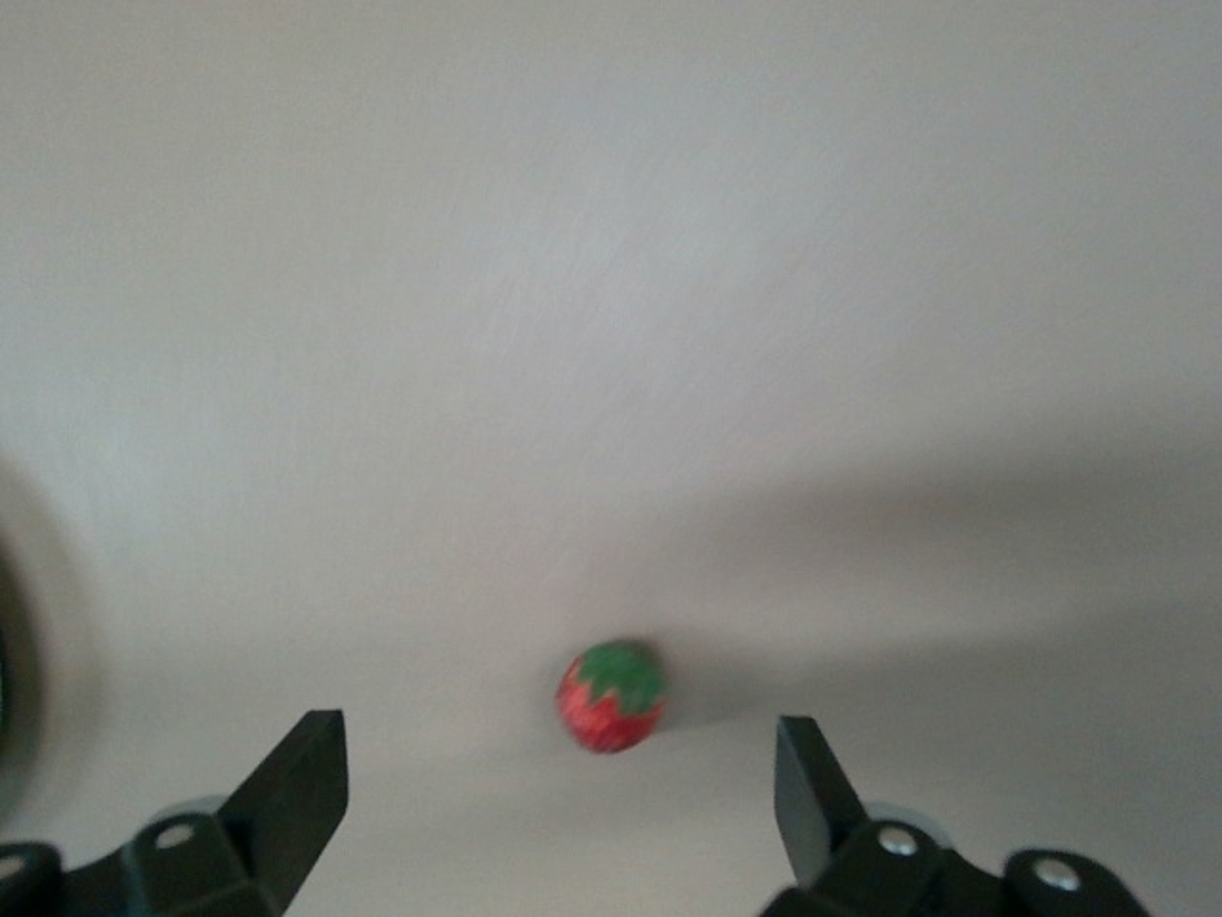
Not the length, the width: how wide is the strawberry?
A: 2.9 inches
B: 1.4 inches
B
